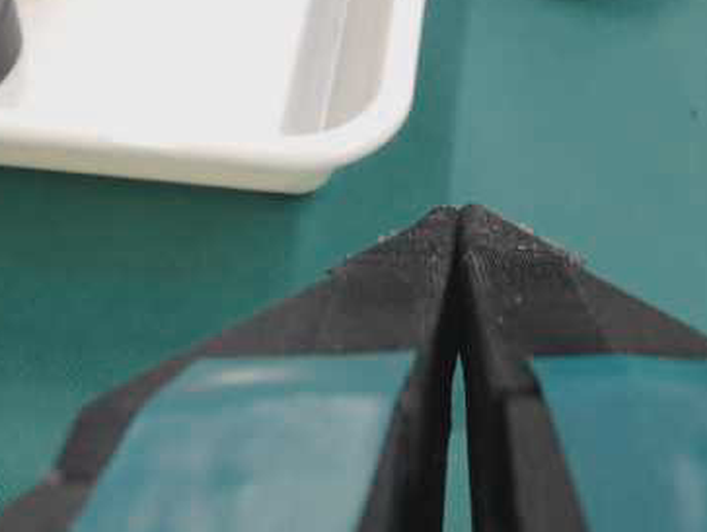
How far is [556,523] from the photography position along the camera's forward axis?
65mm

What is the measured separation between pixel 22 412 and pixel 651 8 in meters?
0.25

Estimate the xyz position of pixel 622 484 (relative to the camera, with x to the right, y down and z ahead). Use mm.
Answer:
(14, 12, 66)

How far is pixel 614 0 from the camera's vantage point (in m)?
0.43

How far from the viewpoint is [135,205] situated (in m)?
0.35

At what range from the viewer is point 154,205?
0.36 metres

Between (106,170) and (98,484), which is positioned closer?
(98,484)

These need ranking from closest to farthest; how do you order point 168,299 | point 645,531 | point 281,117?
1. point 645,531
2. point 168,299
3. point 281,117

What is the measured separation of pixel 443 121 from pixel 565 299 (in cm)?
29.5

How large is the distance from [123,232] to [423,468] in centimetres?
27.2

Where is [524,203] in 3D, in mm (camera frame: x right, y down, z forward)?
(50, -18, 362)

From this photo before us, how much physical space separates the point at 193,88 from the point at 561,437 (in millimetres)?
331

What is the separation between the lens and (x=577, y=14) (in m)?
0.42

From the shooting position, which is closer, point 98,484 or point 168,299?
point 98,484

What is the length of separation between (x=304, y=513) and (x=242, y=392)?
0.040 ft

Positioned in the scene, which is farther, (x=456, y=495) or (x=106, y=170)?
(x=106, y=170)

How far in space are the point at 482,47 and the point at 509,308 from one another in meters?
0.33

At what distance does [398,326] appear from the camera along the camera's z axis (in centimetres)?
8.9

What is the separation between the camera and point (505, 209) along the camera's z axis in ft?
1.18

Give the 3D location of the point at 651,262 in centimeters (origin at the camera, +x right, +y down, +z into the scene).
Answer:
(8.4, -0.1, 34.8)

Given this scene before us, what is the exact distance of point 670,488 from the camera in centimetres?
6.5

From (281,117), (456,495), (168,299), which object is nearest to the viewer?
(456,495)

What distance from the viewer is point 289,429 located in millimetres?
71
